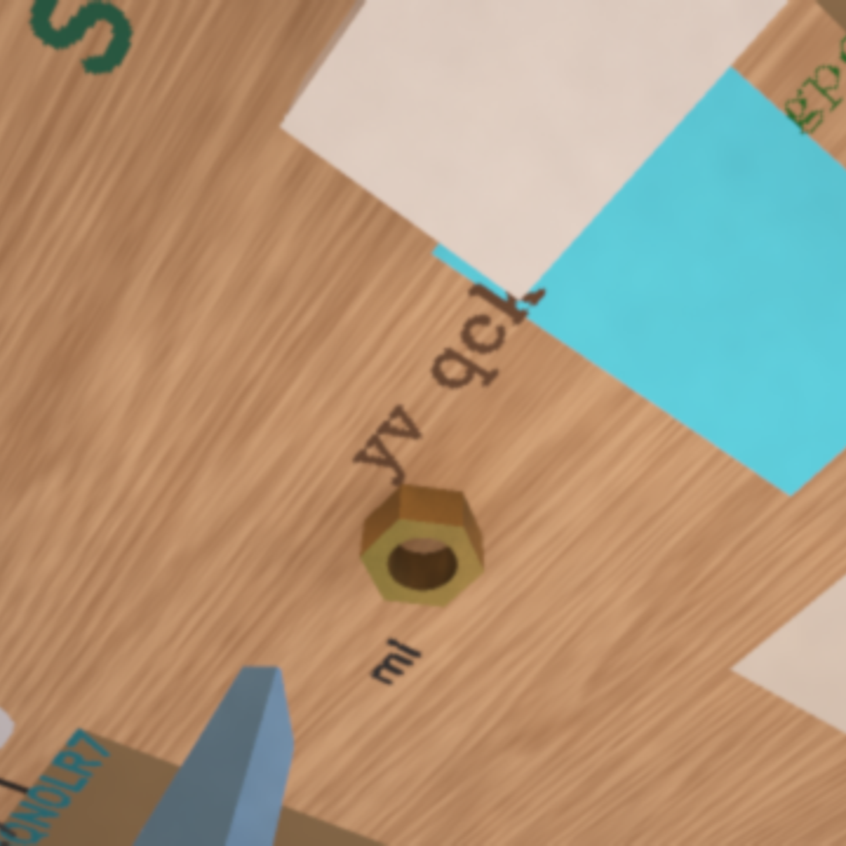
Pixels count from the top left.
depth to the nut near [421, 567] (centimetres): 24.0
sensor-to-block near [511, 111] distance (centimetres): 15.4
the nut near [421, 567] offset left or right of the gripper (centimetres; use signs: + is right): -3.4
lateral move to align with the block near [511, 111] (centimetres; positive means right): -1.1
